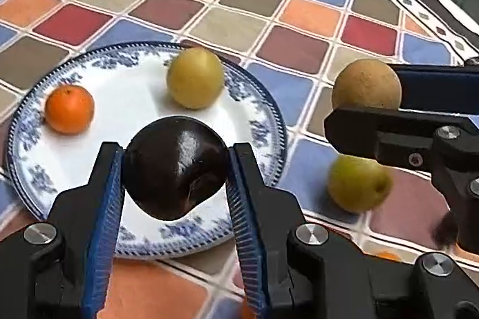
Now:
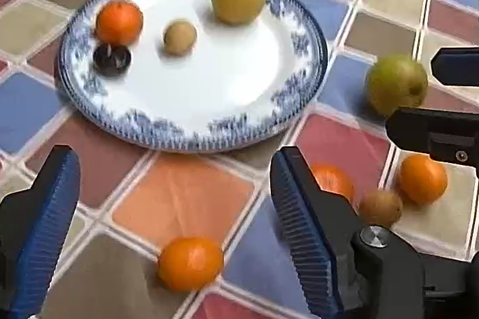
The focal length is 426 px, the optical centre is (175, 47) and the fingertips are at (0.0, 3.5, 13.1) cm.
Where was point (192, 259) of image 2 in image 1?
out of view
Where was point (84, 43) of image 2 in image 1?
[33, 131]
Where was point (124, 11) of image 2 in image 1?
[73, 97]
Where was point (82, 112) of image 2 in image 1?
[30, 211]
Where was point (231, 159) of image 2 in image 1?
[184, 265]
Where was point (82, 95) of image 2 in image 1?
[29, 192]
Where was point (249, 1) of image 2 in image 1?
[207, 86]
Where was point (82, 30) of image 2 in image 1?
[31, 115]
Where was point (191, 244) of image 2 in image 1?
out of view
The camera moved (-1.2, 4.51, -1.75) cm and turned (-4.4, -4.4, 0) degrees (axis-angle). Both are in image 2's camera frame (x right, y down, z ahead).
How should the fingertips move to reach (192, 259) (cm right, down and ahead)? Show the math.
Same point in image 1: out of view, so can't triangulate
Depth ≈ 19.9 cm
Right of the camera ≈ 0.9 cm
Down from the camera ≈ 10.8 cm
From the fingertips = (right, down, depth) - fingertips = (0.9, 10.8, 19.9) - (0.0, 3.5, 13.1) = (0.9, 7.3, 6.8) cm
Would the fingertips close on that exact spot? no
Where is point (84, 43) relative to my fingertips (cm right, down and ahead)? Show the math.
Same point in image 1: (33, 131)
Lens distortion: too large to triangulate
Depth ≈ 35.1 cm
Right of the camera = (x - centre x) * depth / focal length = (84 - 175) * 35.1 / 426 = -7.5 cm
Down from the camera = (y - centre y) * depth / focal length = (43 - 47) * 35.1 / 426 = -0.3 cm
From the fingertips = (right, down, depth) - fingertips = (-7.5, -0.3, 35.1) - (0.0, 3.5, 13.1) = (-7.5, -3.8, 22.0) cm
Would the fingertips close on that exact spot? no
